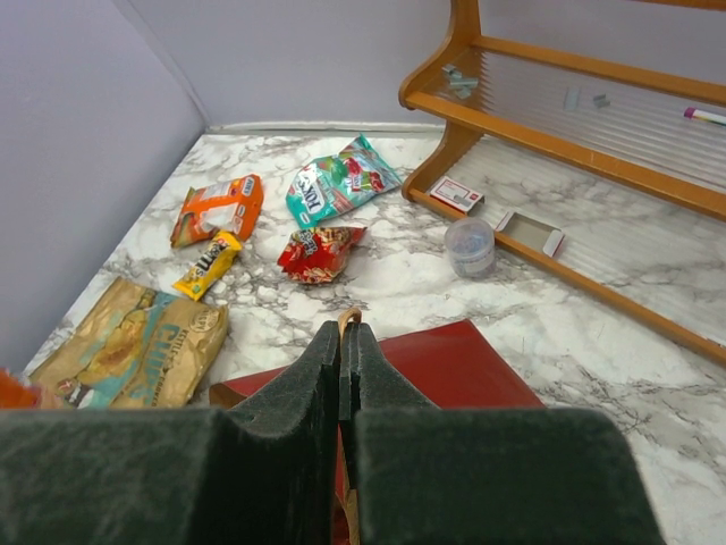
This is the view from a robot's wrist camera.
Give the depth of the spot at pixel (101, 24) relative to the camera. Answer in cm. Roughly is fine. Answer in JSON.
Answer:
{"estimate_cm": 78}
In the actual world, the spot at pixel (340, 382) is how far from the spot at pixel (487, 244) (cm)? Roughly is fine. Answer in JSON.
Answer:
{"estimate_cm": 46}
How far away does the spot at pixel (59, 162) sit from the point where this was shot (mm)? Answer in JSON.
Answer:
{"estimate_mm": 756}
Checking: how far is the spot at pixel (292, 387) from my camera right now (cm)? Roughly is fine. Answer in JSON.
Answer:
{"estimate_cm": 9}
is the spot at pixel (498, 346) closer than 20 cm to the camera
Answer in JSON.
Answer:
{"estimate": false}
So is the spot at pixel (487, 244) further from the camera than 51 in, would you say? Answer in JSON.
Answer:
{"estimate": false}
